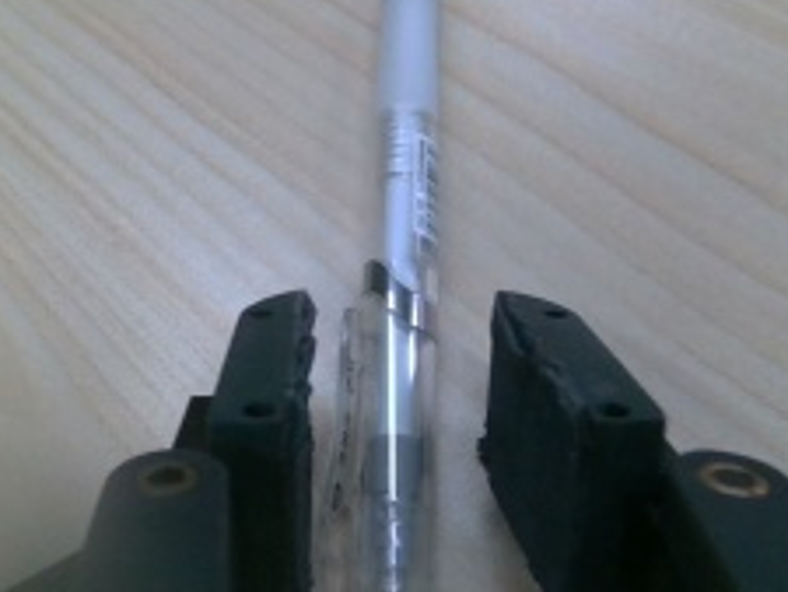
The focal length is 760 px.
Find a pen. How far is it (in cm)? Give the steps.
Position in the image: (390, 320)
Edges: (348, 331), (432, 333)
Apparent size = √((432 − 348)² + (333 − 331)²) = 84 px
Physical size ≈ 1.1 cm
Depth = focal length × physical size ÷ apparent size = 760 × 1.1 ÷ 84 = 10.0 cm
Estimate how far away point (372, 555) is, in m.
0.087
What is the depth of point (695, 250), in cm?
12.4
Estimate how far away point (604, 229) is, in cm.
12.7
